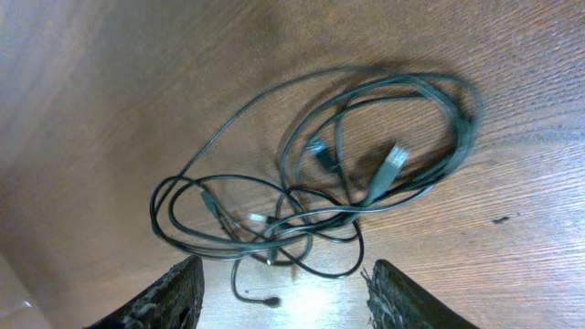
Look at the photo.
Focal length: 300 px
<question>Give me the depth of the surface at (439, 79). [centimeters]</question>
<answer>about 19.1cm</answer>
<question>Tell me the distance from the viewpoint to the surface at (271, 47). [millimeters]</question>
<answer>about 236mm</answer>
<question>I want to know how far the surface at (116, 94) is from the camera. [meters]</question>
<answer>about 0.347m</answer>
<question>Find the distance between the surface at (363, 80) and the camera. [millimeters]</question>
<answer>about 213mm</answer>
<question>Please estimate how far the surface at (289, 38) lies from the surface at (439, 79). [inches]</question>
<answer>about 4.4in</answer>
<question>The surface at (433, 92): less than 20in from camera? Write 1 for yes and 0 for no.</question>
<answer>1</answer>
